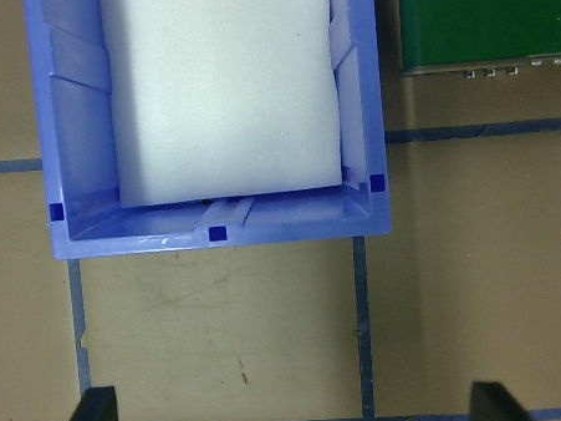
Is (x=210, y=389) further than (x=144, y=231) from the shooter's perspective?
Yes

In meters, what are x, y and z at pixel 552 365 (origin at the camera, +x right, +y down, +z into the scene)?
(0.220, 0.125, 0.484)

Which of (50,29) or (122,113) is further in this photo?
(122,113)

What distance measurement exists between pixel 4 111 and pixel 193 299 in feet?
0.73

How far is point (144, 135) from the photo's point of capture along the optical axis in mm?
428

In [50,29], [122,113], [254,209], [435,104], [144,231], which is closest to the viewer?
[50,29]

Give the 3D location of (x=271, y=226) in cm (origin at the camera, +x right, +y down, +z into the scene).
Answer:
(-0.5, 0.9, 33.3)

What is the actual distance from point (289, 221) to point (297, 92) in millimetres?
126

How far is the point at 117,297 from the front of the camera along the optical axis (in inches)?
18.92

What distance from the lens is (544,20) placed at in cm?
38.5

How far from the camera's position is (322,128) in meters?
0.43

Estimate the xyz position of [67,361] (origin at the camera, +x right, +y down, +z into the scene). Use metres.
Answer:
(-0.182, 0.130, 0.488)

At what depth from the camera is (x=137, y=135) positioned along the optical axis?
0.43 m

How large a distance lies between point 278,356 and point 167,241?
19.3 centimetres

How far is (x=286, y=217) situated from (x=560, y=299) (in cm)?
26.2

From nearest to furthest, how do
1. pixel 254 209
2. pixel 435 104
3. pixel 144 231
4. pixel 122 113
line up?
pixel 144 231, pixel 254 209, pixel 122 113, pixel 435 104

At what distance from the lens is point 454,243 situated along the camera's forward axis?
0.47 m

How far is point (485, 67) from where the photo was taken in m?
0.39

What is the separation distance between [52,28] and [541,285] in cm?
40.9

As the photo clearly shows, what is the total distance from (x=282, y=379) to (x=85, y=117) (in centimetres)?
26.7

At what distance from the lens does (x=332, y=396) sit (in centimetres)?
48.9

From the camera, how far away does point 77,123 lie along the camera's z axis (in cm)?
36.1

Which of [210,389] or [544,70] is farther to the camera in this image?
[210,389]
